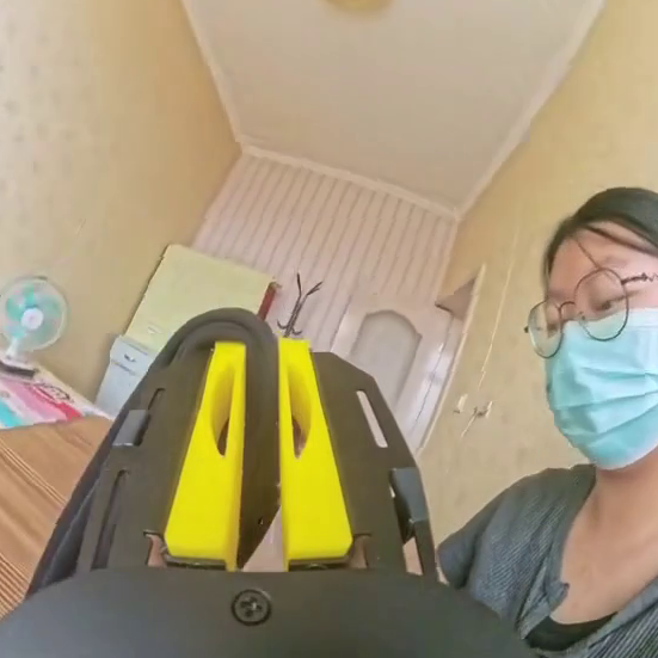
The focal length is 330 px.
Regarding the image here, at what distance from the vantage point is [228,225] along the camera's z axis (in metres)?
3.734

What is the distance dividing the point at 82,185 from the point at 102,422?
5.617 ft

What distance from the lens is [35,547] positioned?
1.633 feet

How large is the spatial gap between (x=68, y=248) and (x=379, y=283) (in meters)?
3.026

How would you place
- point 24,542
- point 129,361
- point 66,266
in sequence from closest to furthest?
point 24,542
point 66,266
point 129,361

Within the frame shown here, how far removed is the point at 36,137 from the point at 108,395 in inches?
90.35

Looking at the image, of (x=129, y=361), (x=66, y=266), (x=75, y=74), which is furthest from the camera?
(x=129, y=361)

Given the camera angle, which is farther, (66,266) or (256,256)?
(256,256)

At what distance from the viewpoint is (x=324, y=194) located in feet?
12.743

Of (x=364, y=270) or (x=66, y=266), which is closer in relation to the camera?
(x=66, y=266)

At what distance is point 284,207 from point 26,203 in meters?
2.796

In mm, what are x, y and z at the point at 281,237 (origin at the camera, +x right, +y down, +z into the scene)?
(-524, -1057, 3755)

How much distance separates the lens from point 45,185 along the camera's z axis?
1.560m

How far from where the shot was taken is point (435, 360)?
3.611 metres

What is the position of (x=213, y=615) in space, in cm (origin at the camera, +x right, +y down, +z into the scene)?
(-1.7, 4.8, 4.1)

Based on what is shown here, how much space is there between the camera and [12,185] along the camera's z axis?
131.1 cm

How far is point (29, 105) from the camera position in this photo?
118.5 centimetres

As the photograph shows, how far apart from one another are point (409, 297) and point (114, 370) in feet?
10.394

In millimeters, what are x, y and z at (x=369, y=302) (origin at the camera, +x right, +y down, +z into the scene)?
(448, -288, 3690)

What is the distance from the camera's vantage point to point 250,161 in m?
3.928

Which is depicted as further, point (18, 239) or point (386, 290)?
point (386, 290)

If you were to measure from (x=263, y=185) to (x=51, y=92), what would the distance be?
2730 mm

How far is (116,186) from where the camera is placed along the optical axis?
221.0 cm
